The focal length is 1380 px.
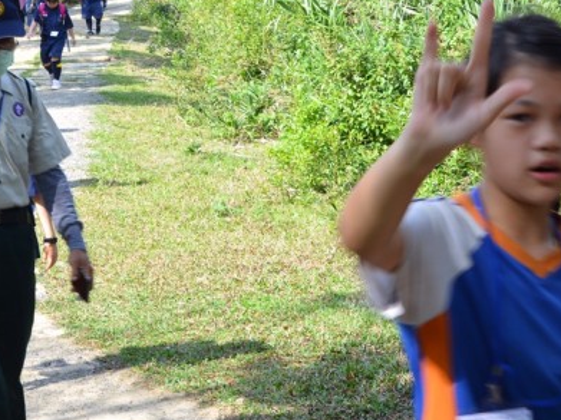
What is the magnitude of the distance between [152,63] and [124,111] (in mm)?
4968

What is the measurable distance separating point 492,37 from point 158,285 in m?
5.57

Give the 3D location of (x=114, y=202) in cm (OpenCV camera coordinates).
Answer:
(-122, -5, 1008)

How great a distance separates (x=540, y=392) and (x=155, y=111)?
13.1m

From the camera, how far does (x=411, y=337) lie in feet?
7.62

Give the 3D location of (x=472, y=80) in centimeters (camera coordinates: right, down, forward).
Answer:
(28, -19, 208)

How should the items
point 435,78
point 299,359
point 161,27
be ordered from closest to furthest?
1. point 435,78
2. point 299,359
3. point 161,27

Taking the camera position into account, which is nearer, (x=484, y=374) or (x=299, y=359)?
(x=484, y=374)

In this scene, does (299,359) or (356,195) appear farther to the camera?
(299,359)

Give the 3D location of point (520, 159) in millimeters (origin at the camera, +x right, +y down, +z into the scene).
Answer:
(385, -83, 2274)

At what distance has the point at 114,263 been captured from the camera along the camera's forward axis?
27.2ft

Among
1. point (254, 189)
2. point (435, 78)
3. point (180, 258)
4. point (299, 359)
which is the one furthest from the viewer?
point (254, 189)

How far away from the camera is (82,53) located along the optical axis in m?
21.5

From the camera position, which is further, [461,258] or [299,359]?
[299,359]

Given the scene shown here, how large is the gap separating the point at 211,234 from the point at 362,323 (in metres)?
2.27

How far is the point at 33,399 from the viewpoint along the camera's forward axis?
6029 mm

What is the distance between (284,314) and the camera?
7170 millimetres

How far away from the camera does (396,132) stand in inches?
383

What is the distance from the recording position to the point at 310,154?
979 cm

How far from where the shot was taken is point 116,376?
20.8 feet

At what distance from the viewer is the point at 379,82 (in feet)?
33.3

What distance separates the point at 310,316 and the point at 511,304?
4.83m

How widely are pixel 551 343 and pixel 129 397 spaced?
3.92 metres
